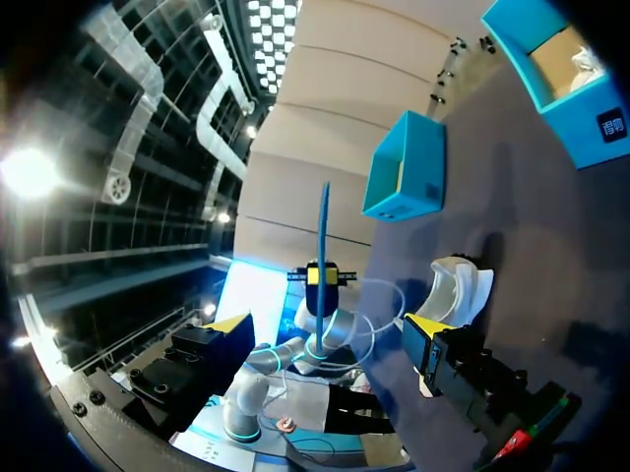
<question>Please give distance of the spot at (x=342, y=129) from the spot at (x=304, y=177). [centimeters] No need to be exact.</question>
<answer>~72 centimeters</answer>
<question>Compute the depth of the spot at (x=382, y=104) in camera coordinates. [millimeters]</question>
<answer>~1980 millimeters</answer>
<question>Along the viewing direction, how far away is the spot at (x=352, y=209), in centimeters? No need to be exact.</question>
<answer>~203 centimeters</answer>
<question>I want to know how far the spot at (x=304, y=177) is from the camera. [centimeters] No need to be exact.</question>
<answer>~193 centimeters</answer>
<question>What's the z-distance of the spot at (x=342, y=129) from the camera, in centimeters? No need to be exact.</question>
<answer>~202 centimeters</answer>
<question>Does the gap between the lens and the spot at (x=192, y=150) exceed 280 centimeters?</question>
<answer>Yep</answer>
